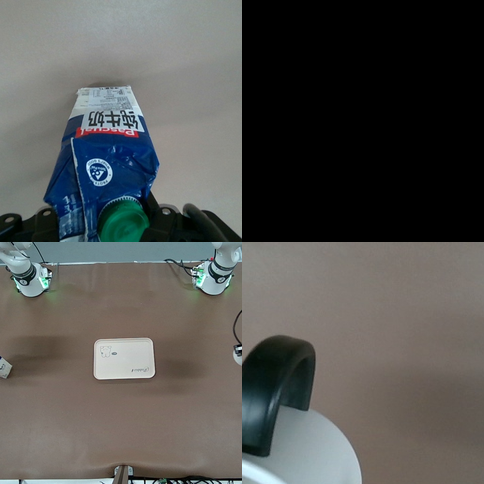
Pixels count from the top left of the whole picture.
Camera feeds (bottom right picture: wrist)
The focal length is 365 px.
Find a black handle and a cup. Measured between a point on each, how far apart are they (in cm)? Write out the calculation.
Black handle: pixel (267, 397), depth ~ 11.0 cm
Cup: pixel (290, 467), depth ~ 11.9 cm
Offset across the image ~ 2.4 cm
Depth offset = 11.9 - 11.0 = 0.9 cm
Straight-line distance = sqrt(offset across the image**2 + depth offset**2) = sqrt(2.4**2 + 0.9**2) = 2.6 cm
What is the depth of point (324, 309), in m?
0.443
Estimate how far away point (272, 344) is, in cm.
12.0
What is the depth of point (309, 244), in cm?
42.1
